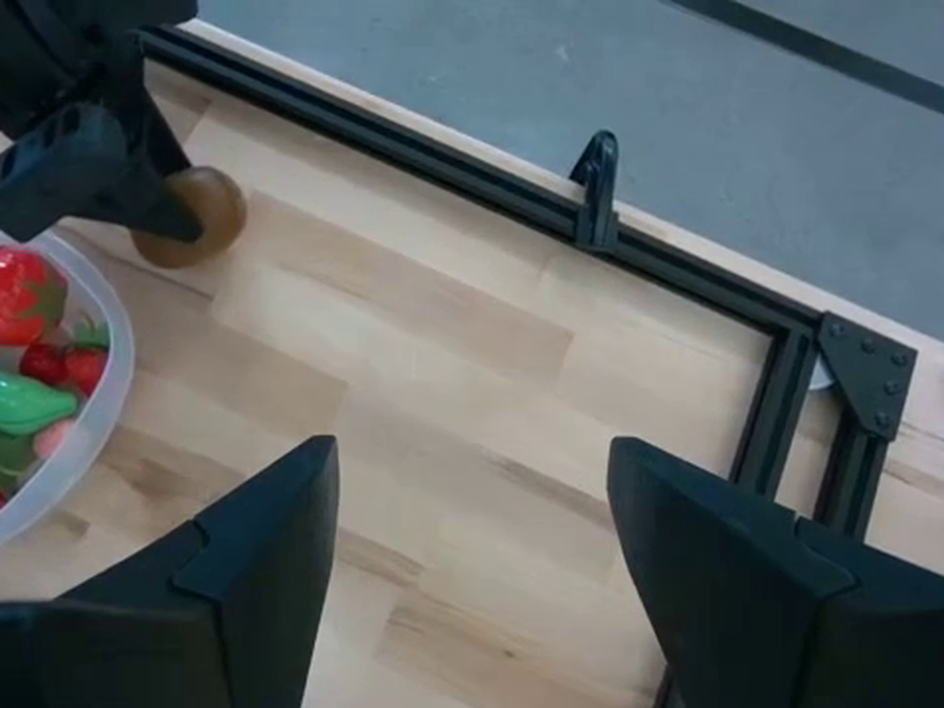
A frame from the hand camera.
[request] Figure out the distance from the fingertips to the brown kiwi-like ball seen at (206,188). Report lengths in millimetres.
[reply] 299
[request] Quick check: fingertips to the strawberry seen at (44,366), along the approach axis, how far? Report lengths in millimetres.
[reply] 227
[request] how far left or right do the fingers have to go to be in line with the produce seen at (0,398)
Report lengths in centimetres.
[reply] left by 22.9
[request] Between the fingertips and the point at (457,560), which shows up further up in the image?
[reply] the fingertips
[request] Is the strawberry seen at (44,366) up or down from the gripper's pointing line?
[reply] down
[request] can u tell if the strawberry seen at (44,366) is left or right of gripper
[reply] left
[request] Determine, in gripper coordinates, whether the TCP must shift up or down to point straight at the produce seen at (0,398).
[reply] down
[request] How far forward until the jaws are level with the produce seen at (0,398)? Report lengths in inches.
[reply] 7.8
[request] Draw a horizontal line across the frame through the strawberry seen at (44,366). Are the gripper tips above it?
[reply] no
